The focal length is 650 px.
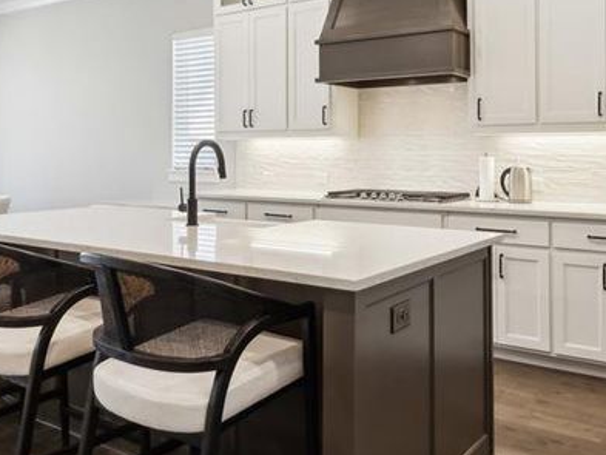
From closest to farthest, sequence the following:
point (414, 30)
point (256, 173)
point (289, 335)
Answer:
1. point (289, 335)
2. point (414, 30)
3. point (256, 173)

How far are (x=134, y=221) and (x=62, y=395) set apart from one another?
82 centimetres

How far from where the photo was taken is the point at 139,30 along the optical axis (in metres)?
6.40

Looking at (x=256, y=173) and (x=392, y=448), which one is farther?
(x=256, y=173)

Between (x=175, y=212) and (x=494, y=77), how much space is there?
2115mm

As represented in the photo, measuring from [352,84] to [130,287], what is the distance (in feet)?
10.2

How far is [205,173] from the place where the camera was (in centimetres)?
580

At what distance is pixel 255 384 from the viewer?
181cm

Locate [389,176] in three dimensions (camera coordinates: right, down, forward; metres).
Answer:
(0.65, -0.40, 4.82)

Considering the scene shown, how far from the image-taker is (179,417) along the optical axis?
172 cm

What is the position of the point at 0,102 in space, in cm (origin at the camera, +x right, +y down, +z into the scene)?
(-362, -153, 779)

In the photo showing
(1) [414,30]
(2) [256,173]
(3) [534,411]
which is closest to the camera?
(3) [534,411]

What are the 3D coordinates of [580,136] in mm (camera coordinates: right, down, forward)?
(1739, -576, 3948)

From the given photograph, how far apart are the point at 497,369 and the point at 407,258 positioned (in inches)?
85.3

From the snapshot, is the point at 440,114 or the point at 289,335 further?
the point at 440,114

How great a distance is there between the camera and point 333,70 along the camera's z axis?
4.40m

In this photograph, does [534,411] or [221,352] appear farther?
[534,411]

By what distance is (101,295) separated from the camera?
1824 millimetres

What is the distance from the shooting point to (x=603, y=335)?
3.49m

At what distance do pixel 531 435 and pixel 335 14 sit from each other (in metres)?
2.90

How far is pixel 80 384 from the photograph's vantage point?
9.77 ft

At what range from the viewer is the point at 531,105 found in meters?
3.82

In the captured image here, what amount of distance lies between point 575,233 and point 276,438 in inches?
82.1
